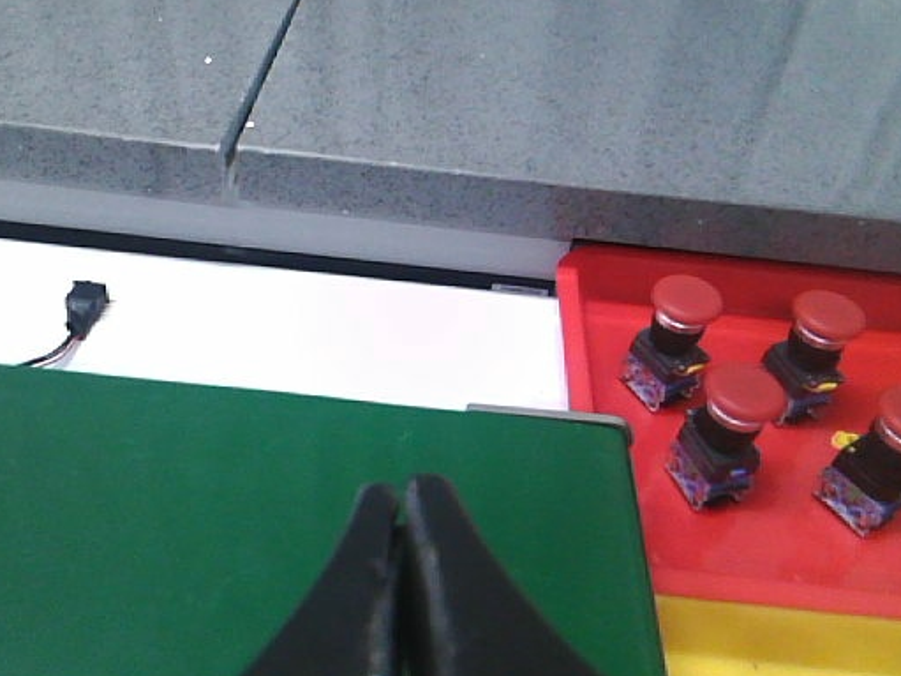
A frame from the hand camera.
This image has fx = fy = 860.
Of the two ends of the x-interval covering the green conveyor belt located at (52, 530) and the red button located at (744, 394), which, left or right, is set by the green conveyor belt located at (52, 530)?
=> left
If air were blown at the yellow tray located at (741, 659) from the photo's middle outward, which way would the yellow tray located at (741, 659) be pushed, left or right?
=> right
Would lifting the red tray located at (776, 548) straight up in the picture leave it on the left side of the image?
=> no
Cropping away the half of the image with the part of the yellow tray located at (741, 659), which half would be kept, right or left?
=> left
